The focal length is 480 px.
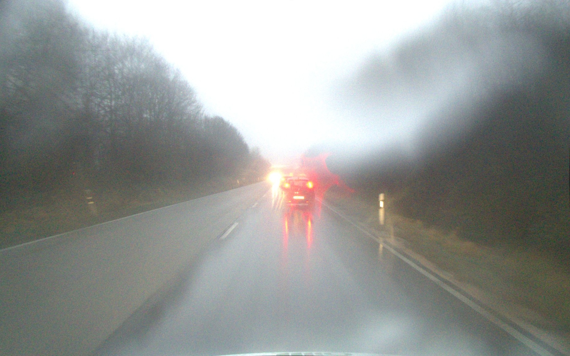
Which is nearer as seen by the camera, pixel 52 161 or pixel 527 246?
pixel 527 246

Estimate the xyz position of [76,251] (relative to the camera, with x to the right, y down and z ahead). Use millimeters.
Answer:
(-4147, 1416, 9327)

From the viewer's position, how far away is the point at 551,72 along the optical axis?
19698mm

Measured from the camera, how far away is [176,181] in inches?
1658

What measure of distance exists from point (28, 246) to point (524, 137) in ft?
45.4

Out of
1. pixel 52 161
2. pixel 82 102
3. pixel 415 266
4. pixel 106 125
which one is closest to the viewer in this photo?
pixel 415 266

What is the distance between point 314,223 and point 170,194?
1543cm

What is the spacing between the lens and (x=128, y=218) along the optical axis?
54.3 feet

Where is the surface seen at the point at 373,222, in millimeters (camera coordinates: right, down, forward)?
(2749, 1480, 15648)

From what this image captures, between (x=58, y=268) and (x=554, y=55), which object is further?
(x=554, y=55)

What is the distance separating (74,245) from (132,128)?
2513 centimetres

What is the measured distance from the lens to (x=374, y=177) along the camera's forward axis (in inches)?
612

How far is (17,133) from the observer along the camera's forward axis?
18359 millimetres

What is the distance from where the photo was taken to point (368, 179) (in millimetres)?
15450

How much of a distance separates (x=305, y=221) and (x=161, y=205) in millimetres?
6732

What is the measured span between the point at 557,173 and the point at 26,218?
17270 millimetres

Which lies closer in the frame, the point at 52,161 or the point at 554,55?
the point at 554,55

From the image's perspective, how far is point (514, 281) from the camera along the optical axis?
6842mm

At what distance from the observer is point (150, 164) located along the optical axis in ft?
110

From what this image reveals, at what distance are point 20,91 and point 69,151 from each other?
13.2ft

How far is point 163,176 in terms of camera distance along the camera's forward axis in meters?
38.7

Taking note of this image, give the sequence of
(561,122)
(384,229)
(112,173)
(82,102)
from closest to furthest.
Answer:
(561,122) → (384,229) → (82,102) → (112,173)

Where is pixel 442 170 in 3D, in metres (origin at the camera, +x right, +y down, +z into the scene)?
(7.63, -0.24, 23.96)
